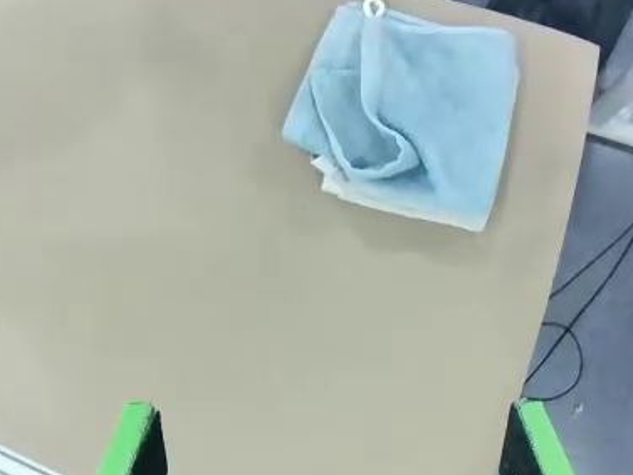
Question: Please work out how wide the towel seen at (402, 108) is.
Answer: Around 0.204 metres, I'd say.

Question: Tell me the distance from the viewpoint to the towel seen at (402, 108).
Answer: It's 0.527 metres away.

